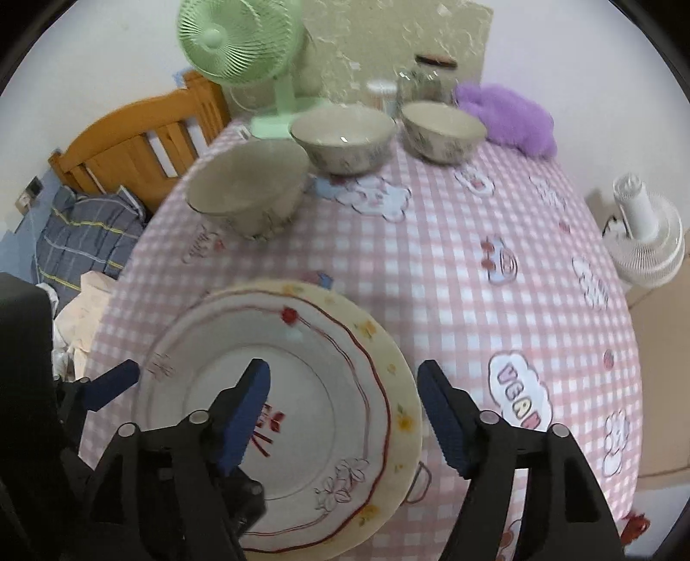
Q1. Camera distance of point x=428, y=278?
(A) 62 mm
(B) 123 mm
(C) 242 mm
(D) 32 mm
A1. C

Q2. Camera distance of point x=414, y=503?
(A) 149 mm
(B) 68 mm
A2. A

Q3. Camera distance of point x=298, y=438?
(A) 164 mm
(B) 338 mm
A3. A

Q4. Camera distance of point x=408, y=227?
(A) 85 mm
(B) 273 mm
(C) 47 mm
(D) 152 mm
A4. B

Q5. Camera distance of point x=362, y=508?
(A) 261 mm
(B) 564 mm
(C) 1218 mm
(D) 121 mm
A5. D

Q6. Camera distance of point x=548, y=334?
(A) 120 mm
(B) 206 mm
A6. B

